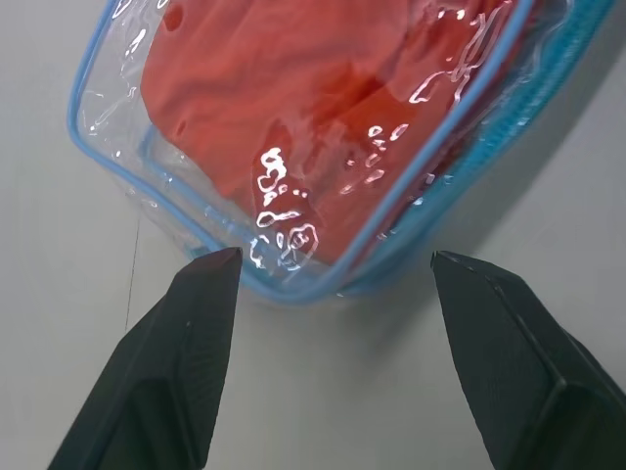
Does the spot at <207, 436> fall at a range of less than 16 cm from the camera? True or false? true
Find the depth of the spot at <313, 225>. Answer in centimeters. It's 13.3 cm away.
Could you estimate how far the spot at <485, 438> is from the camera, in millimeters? It's about 73 mm away.
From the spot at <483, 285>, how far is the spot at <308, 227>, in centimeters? Roughly 7.0 cm in a straight line.
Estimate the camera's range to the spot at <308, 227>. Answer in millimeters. Roughly 135 mm.
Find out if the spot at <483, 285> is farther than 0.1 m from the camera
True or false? false
